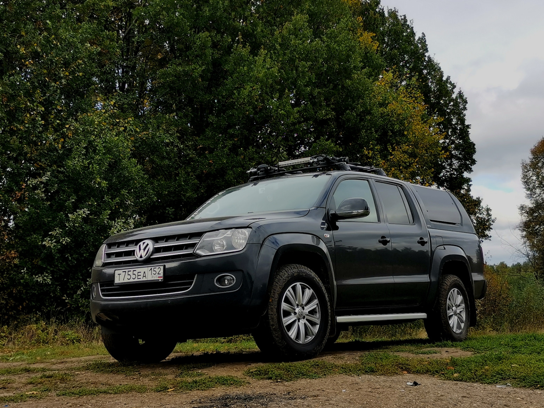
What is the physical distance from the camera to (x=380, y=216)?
7554mm

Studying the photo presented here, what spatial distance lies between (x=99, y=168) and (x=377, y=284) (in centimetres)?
1139

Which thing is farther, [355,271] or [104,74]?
[104,74]

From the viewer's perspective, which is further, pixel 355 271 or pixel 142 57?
pixel 142 57

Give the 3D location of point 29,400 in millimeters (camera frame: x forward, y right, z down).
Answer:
(4691, -1732, 1405)

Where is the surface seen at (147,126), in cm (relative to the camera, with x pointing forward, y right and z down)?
(2367, -450, -281)

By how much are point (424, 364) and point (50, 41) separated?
18363 mm

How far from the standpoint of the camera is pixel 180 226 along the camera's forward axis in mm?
5851

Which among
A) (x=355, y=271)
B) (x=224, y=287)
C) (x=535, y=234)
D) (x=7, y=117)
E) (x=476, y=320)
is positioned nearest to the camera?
(x=224, y=287)

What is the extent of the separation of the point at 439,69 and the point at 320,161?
34.6 m

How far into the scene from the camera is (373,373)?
5.47m

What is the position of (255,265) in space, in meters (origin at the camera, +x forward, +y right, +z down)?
(5.64, -0.14, 0.53)

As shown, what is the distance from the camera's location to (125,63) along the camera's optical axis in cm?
2610

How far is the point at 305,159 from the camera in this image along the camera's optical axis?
8.12 meters

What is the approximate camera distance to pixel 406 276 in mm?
7600

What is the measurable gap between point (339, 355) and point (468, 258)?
121 inches

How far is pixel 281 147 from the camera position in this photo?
24.7 meters

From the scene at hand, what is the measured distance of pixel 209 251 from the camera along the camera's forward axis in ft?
18.5

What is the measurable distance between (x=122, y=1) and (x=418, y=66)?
19.2 meters

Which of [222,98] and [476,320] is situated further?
[222,98]

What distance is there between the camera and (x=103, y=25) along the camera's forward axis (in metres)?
26.1

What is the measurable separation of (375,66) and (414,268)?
966 inches

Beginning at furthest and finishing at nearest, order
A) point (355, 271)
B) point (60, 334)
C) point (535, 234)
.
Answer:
point (535, 234) → point (60, 334) → point (355, 271)
